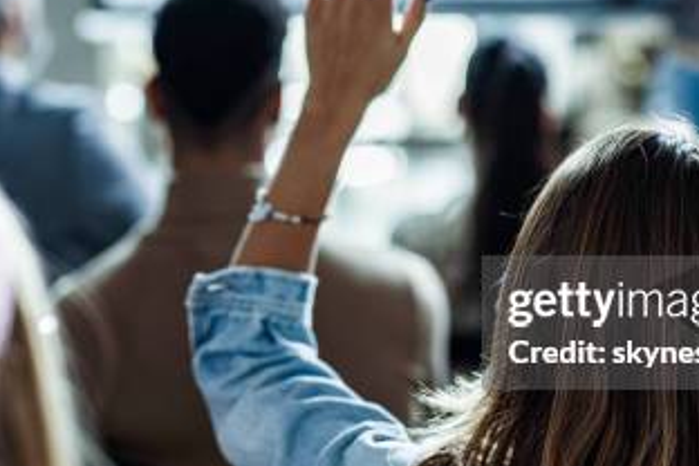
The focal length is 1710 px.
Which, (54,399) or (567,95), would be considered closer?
(54,399)

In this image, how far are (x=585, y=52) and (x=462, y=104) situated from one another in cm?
224

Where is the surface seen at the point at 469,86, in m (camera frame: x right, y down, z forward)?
(0.19, -0.23, 2.67)

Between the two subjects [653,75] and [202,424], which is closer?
[202,424]

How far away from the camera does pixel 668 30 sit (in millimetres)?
4355

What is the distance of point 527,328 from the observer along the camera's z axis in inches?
43.5

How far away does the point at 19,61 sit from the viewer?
9.00 ft

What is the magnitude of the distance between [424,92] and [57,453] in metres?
4.25

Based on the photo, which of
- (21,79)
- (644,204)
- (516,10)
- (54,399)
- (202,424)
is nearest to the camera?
(54,399)

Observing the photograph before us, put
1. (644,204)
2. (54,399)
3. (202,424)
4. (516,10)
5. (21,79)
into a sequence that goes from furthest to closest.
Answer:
1. (516,10)
2. (21,79)
3. (202,424)
4. (644,204)
5. (54,399)

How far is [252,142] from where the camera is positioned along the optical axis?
6.48ft

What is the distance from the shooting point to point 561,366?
1.10 m

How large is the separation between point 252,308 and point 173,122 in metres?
0.83

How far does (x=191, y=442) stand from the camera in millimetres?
1822

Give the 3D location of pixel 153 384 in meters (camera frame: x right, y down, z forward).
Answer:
(-0.21, 0.16, 1.83)

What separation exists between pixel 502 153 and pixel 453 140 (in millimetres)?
2377

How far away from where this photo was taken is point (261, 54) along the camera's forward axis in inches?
78.8

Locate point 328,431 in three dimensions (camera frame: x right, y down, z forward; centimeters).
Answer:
(-1, 13, 115)

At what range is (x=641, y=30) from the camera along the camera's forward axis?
15.5ft

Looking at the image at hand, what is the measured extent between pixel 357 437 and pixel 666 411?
20cm

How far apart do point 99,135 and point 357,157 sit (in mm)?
2470

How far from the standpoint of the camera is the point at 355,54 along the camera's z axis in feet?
3.89

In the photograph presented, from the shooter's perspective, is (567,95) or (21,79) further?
(567,95)
